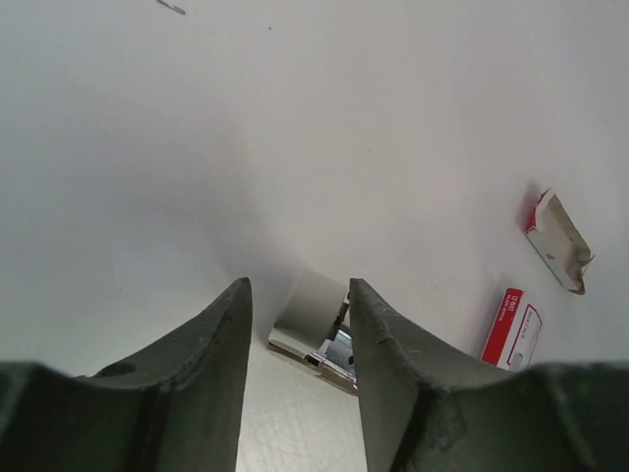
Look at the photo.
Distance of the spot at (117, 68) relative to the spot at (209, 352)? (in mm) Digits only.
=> 130
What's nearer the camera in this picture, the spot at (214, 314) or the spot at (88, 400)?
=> spot at (88, 400)
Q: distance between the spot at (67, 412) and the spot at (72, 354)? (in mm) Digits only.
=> 126
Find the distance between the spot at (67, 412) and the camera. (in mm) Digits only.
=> 38
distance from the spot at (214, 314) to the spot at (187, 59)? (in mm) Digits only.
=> 121
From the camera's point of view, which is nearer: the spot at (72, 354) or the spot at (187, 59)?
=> spot at (72, 354)
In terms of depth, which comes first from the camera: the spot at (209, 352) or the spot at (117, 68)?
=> spot at (209, 352)
